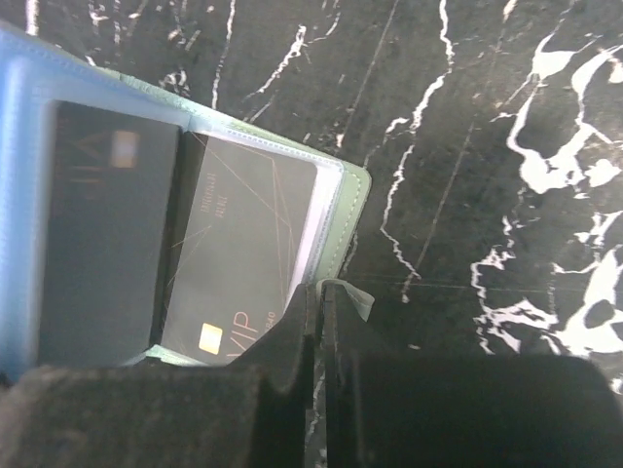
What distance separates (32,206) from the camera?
0.376 ft

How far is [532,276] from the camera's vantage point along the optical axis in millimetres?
126

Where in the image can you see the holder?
(364, 303)

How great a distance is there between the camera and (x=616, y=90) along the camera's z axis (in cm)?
10.9

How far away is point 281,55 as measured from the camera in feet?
0.486

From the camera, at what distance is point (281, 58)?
14.8 centimetres

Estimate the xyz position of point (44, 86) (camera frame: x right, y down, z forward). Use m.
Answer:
(-0.069, -0.038, 0.111)

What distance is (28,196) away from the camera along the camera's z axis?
11.3cm

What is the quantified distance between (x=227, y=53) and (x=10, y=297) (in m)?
0.106

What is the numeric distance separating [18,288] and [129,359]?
56 millimetres

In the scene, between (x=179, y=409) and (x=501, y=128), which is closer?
(x=179, y=409)

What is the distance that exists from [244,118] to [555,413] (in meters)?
0.147

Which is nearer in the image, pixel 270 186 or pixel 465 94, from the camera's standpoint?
pixel 465 94

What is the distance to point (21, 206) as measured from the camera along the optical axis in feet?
0.369

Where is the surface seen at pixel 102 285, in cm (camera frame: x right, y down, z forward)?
(-6.9, 1.7, 14.1)

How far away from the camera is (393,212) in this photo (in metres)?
0.141

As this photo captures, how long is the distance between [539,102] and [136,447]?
128 millimetres
